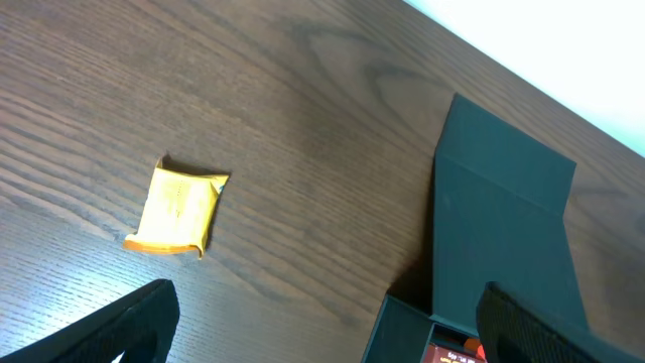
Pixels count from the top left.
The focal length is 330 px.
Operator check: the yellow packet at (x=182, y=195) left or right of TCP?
Left.
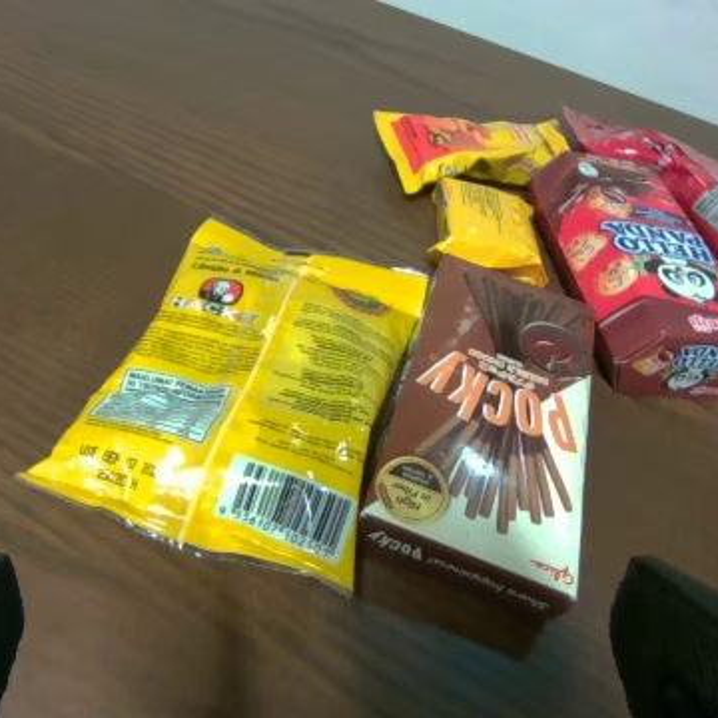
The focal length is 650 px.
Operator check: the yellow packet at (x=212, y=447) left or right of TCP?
Left.
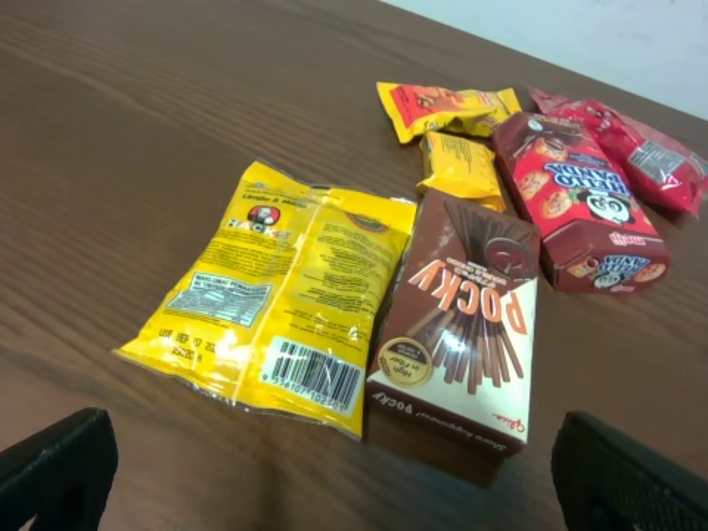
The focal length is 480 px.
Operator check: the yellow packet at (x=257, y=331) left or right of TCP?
Left.
